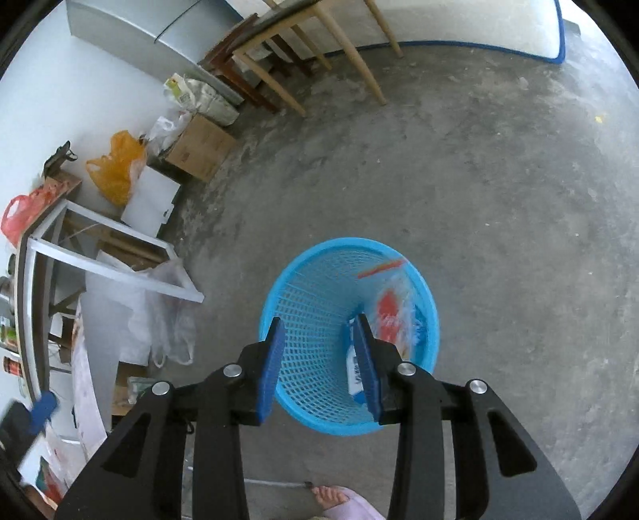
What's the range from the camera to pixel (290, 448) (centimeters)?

That's 49 centimeters.

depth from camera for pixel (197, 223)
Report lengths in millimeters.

About 1058 millimeters from the camera.

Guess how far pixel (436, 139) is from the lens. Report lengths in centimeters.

Roughly 49 centimeters from the viewpoint.

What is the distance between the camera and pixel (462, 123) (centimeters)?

About 46 centimeters.

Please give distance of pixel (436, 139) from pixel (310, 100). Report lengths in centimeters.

60 centimeters or so.

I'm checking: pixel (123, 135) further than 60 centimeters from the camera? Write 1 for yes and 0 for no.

1

